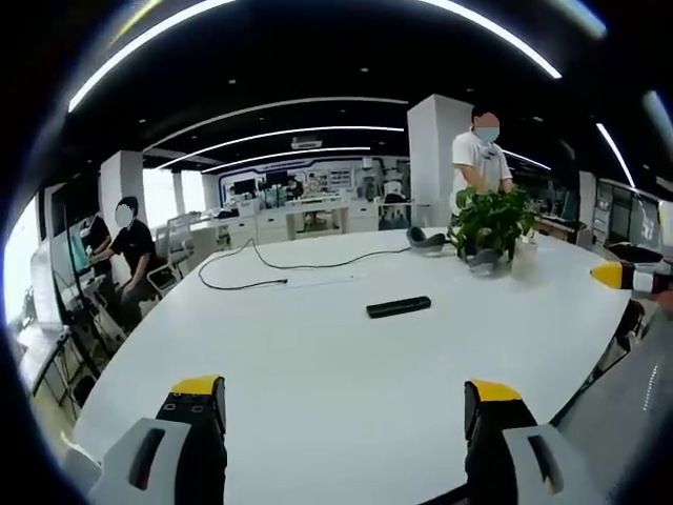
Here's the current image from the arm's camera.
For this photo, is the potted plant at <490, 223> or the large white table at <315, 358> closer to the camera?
the large white table

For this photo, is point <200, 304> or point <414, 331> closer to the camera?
point <414, 331>

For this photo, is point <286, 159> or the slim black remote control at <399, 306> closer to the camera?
the slim black remote control at <399, 306>

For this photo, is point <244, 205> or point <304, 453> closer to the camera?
point <304, 453>

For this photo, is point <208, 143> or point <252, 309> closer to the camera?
point <252, 309>

